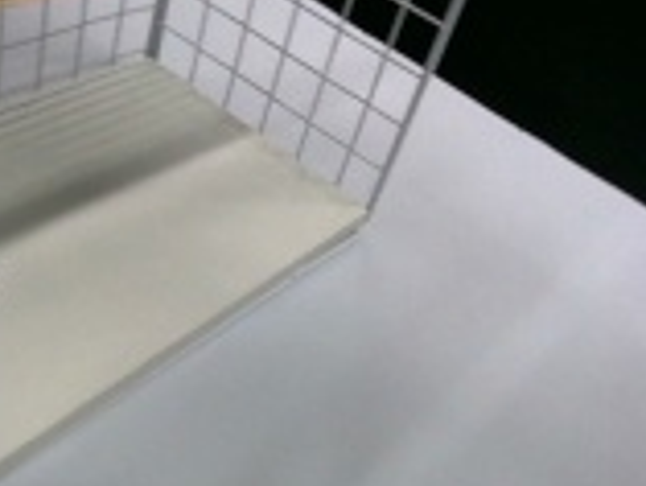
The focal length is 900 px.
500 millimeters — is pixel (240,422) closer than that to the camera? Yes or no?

yes

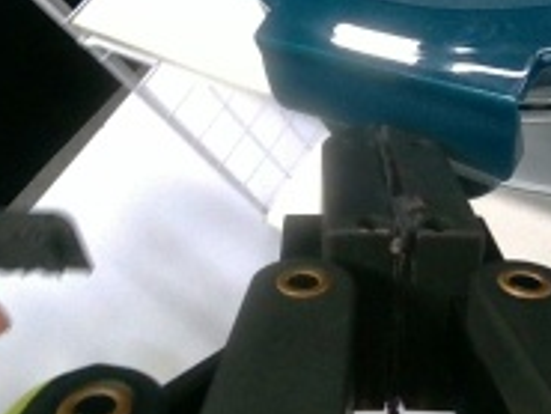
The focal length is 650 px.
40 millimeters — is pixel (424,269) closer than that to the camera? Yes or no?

no

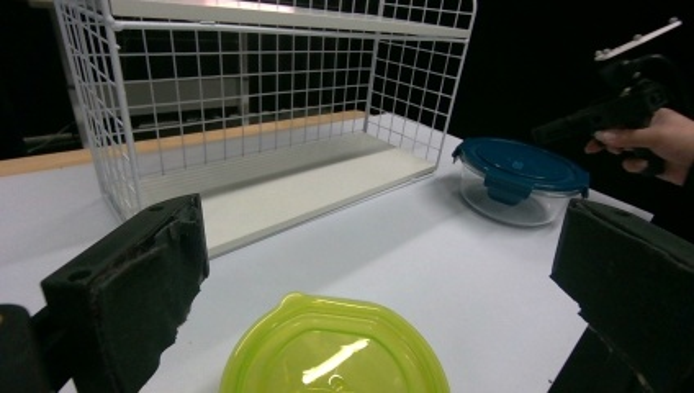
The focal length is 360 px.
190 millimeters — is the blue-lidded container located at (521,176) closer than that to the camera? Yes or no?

no

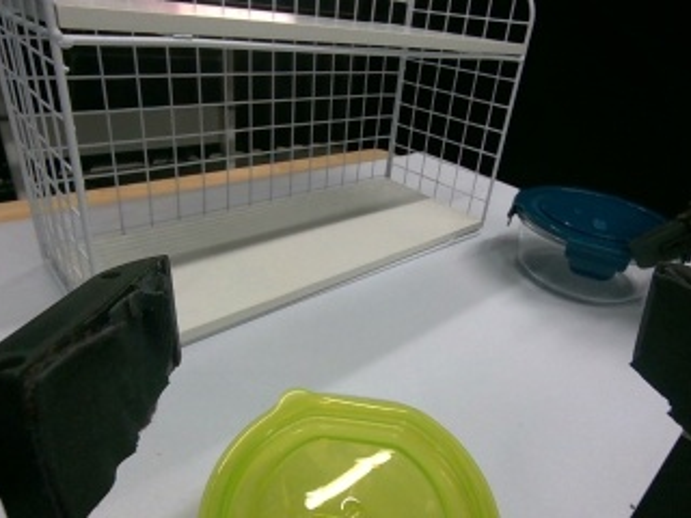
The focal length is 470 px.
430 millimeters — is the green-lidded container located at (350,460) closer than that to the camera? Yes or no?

yes

